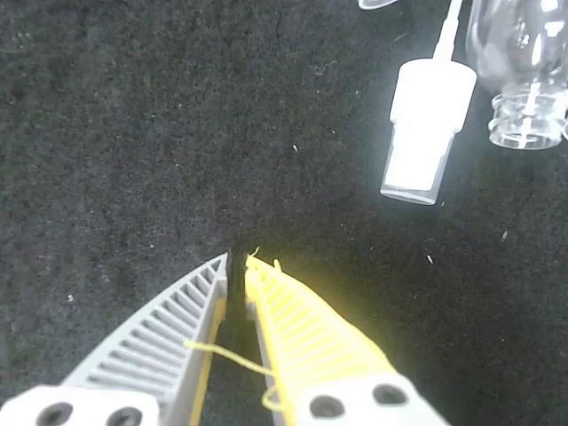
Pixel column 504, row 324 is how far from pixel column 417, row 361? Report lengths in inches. 1.4 in
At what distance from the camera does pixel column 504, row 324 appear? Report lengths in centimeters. 14.6 cm
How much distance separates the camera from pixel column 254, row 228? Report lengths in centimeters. 15.4 cm
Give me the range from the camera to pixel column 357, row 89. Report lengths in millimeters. 161 mm
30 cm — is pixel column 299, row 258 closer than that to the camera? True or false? true
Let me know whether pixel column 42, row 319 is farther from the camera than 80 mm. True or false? true
